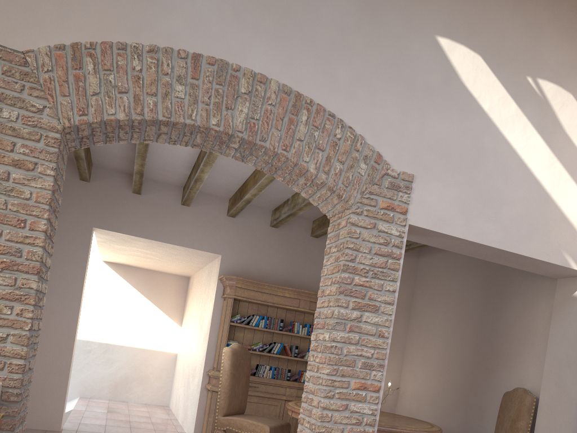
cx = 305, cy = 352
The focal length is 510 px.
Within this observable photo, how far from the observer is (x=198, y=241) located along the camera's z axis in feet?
19.5

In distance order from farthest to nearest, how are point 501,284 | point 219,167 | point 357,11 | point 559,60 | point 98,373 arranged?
point 98,373 > point 501,284 > point 219,167 > point 559,60 > point 357,11

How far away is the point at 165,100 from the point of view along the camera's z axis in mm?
2970

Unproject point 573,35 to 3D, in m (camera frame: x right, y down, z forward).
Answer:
(2.09, -2.49, 4.00)

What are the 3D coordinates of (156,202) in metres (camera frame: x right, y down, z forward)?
(-1.68, -1.69, 5.75)

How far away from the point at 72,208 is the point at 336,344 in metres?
3.70

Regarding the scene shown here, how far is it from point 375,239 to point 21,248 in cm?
214

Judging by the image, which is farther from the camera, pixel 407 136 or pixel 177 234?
pixel 177 234

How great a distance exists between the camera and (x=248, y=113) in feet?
10.3

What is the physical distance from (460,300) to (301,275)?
6.36ft

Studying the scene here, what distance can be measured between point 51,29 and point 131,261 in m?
5.24

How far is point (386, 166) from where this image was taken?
3.48m

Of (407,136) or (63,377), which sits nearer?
(407,136)

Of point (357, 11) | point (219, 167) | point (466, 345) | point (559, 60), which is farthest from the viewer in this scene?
point (466, 345)

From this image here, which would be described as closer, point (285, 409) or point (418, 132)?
point (418, 132)

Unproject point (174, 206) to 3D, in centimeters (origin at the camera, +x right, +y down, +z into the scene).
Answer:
(-150, -167, 583)

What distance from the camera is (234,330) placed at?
20.0 ft

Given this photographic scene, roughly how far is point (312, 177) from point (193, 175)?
1995 millimetres

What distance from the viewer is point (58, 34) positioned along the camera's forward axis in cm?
278

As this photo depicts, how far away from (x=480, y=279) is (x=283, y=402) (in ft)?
8.69

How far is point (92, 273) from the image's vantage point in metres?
8.25

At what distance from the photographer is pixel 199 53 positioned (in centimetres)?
302

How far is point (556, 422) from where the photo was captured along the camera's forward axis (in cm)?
434
